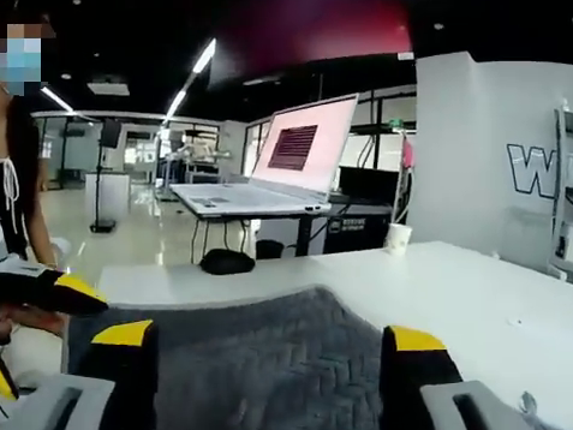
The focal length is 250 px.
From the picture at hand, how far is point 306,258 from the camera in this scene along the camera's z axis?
0.568 metres

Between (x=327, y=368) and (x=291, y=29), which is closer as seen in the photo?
(x=327, y=368)

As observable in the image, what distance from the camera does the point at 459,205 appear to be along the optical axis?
205.4 cm

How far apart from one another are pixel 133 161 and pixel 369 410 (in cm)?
574.9

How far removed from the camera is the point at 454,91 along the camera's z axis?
1975 millimetres

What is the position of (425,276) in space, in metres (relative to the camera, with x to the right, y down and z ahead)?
(0.329, 0.144, 0.518)

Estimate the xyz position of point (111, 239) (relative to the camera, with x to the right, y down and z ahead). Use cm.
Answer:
(-201.0, 29.6, 240.0)

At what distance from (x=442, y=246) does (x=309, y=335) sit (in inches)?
33.57

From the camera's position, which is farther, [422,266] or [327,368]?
[422,266]

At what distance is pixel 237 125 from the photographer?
16.452ft

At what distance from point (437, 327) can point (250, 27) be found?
81.5cm

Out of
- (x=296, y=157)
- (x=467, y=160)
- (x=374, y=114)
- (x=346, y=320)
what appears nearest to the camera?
(x=346, y=320)

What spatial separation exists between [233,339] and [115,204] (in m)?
3.568

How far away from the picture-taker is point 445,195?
2.168m

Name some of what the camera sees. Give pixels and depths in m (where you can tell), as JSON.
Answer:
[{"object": "open laptop", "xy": [268, 171], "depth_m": 0.674}, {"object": "paper cup", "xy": [391, 237], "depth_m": 0.690}, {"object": "towel", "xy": [262, 381], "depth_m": 0.189}, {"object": "table", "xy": [514, 315]}]

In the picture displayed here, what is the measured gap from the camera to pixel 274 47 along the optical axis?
1.712 ft

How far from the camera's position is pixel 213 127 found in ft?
16.683

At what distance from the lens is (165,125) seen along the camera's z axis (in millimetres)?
4850
